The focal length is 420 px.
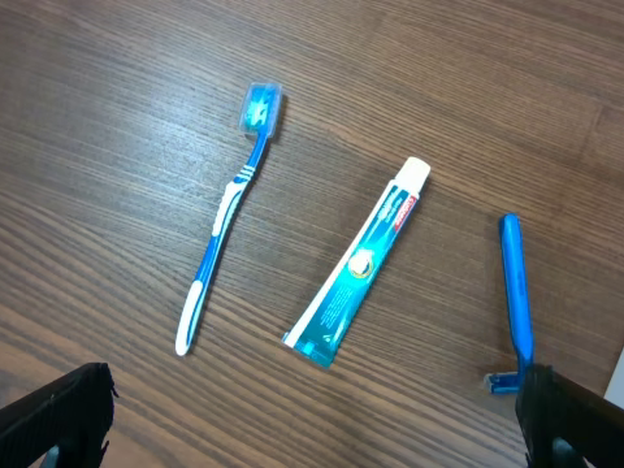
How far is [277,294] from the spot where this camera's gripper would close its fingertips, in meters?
0.184

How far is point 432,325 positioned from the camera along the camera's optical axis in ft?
0.897

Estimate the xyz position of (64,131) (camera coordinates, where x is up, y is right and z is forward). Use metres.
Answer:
(0.070, -0.170, 0.291)

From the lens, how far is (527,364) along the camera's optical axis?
25.4 centimetres

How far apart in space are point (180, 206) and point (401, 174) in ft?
0.481

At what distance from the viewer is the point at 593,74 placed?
0.938 ft

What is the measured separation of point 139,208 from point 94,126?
0.066 meters

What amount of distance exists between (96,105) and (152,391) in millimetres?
197

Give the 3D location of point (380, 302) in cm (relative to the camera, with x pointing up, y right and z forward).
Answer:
(-4.5, 4.5, 27.6)

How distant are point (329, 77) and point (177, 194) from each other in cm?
13.1

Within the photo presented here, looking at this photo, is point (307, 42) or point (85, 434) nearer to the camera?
point (85, 434)

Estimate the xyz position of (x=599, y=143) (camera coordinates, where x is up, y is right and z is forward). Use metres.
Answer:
(0.061, 0.196, 0.281)

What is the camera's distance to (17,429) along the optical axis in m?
0.067

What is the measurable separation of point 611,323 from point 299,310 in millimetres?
204

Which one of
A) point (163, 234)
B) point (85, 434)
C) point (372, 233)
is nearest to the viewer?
point (85, 434)

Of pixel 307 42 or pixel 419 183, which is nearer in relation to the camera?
pixel 419 183

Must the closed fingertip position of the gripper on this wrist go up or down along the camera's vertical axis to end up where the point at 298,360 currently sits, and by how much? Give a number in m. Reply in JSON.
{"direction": "down", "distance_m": 0.048}

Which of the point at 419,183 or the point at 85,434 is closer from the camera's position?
the point at 85,434

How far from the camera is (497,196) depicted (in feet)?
0.918

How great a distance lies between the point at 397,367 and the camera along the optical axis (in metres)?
0.272

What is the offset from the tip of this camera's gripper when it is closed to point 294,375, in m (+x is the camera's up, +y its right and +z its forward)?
(-0.057, -0.012, 0.178)

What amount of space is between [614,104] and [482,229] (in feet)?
0.417

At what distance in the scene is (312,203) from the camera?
28.2 centimetres

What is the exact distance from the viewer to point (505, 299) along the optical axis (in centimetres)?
27.3

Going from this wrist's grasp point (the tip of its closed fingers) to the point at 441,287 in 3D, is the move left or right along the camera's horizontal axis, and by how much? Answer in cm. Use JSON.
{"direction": "right", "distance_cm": 8.4}

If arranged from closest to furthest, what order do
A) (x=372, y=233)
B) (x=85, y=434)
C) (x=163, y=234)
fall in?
1. (x=85, y=434)
2. (x=372, y=233)
3. (x=163, y=234)

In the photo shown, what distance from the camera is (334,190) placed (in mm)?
283
